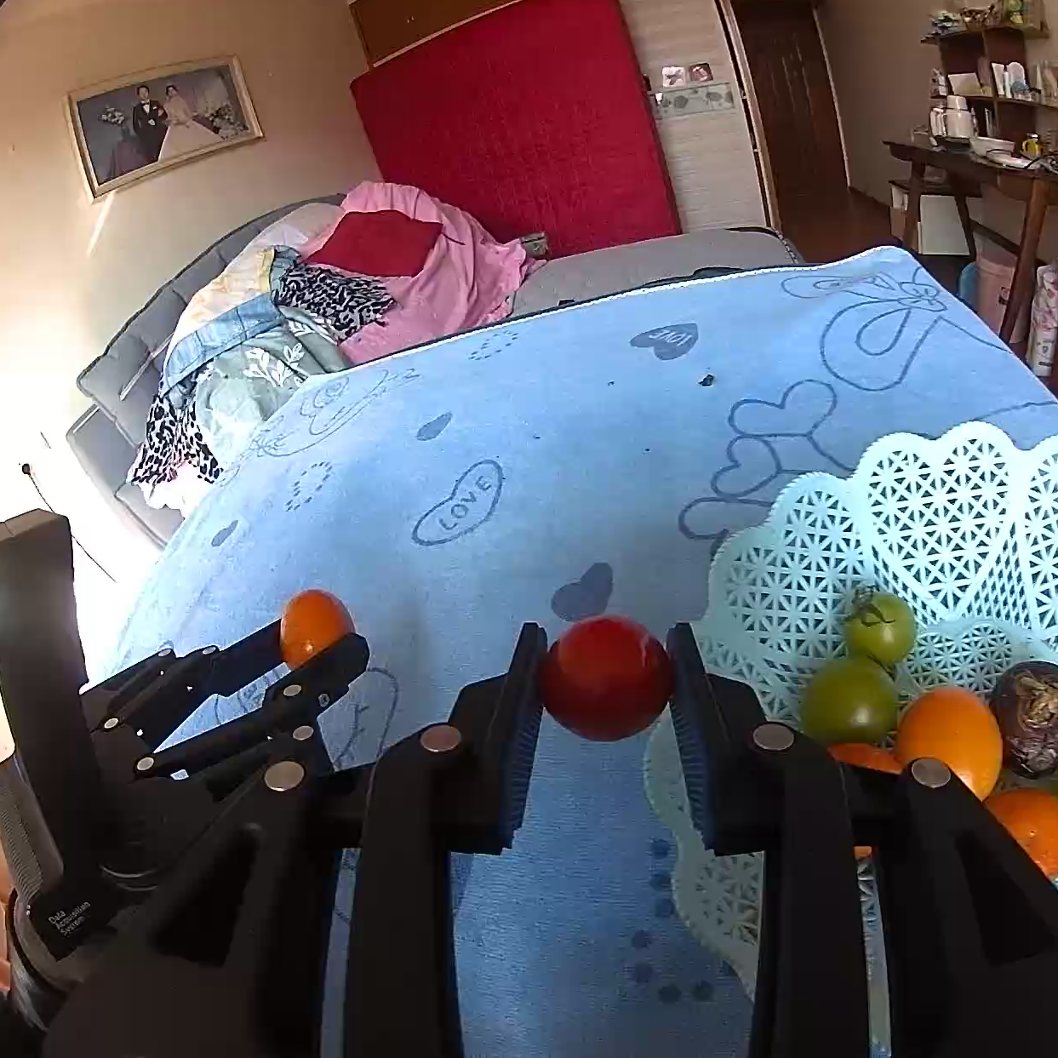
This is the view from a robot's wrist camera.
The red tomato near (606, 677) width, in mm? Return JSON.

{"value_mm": 27}

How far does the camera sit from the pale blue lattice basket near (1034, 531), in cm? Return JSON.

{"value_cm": 15.9}

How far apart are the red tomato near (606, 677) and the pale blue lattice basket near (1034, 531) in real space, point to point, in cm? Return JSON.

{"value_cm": 18.5}

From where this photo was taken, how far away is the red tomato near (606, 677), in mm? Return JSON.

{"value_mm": 104}

